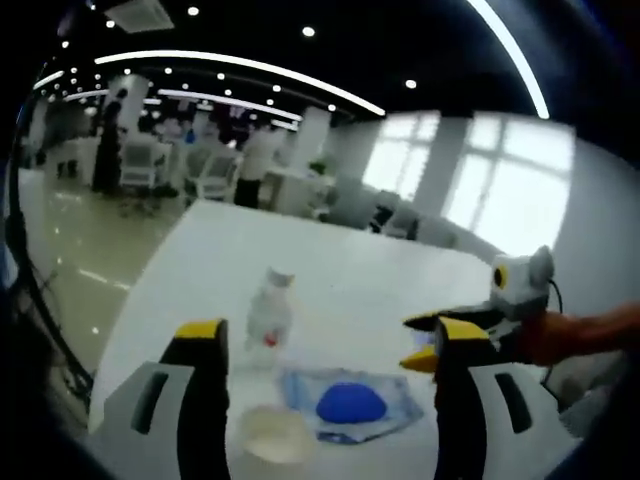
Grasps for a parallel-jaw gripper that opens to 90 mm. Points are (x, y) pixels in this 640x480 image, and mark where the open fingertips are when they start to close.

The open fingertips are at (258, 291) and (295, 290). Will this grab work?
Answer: Yes

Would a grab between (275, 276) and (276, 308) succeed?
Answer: Yes

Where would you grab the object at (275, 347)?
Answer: [[257, 289], [296, 296]]

